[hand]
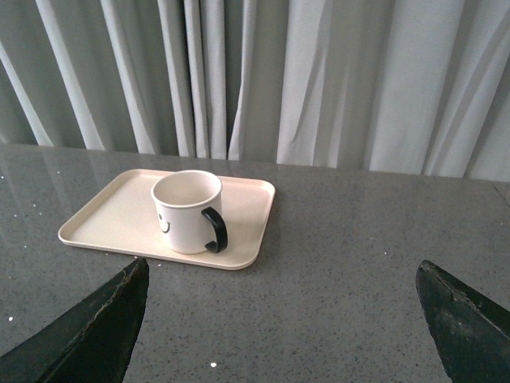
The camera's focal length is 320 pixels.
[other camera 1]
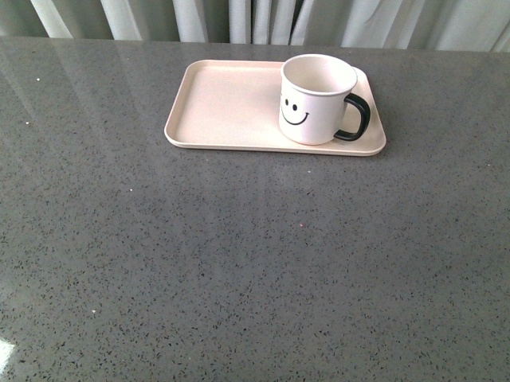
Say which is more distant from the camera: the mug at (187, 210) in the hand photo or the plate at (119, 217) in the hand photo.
plate
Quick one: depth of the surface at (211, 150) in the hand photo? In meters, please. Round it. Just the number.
0.70
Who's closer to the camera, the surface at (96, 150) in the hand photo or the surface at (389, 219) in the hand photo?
surface at (389, 219) in the hand photo
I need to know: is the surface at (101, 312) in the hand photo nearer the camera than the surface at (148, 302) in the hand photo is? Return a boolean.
true
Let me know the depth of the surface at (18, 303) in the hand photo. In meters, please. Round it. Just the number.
0.38
